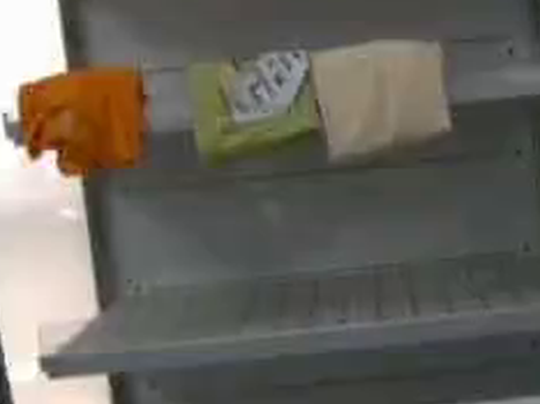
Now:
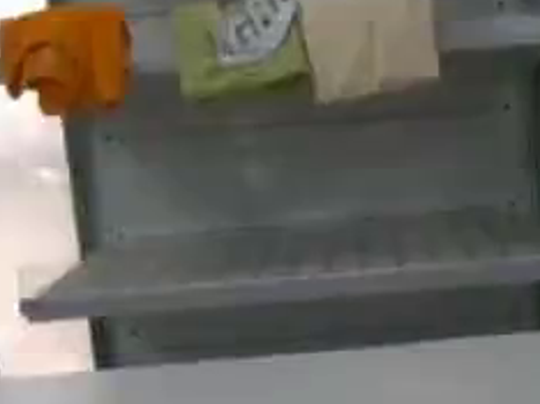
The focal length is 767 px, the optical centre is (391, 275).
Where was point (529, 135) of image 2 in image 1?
out of view
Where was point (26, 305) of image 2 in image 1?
[45, 362]
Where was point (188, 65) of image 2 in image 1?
[203, 124]
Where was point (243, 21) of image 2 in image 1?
[257, 80]
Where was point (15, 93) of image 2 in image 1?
[34, 155]
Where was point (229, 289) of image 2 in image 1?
[246, 343]
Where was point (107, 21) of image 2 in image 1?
[124, 84]
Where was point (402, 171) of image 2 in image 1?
[416, 219]
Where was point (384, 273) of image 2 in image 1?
[399, 324]
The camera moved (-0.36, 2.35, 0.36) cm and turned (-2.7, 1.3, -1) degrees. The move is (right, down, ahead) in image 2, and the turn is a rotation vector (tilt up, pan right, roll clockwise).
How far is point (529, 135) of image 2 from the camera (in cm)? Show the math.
Match in image 1: out of view, so can't triangulate
Estimated depth ≈ 153.5 cm
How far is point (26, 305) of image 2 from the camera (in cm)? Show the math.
Match in image 1: (45, 362)
Lens distortion: small
Corrected for the turn = (45, 362) rotated by (2.7, -1.3, 1) degrees = (24, 320)
Shift in y = 320 - 305 = 15 px
Pixels from centre = 320 - 275 = 45 px
Depth = (focal length · move down - pixels from centre · move ahead) / shift = (767 · 2.35 - 45 · 0.36) / 15 = (1802.45 - 16.2) / 15 = 1786.25 / 15 = 119.1 cm
